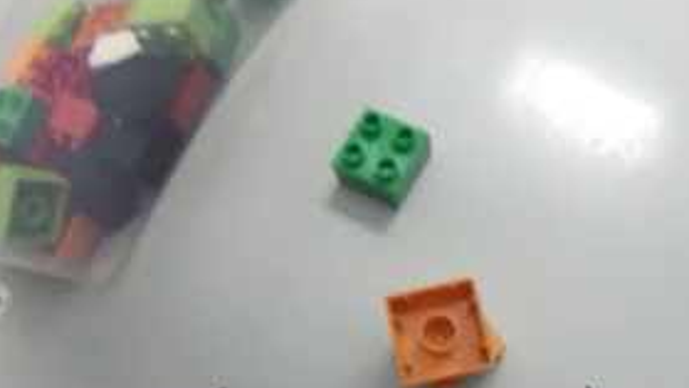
is the green brick at (386, 149) less than 1.9 centimetres across
Answer yes or no.
=> no
Is a finger opening of 5 centimetres too small for the orange two-by-two plastic duplo brick at (445, 339)? Answer yes or no.
=> no
with the orange two-by-two plastic duplo brick at (445, 339) as reference, is the green brick at (386, 149) up or down in the image
=> up
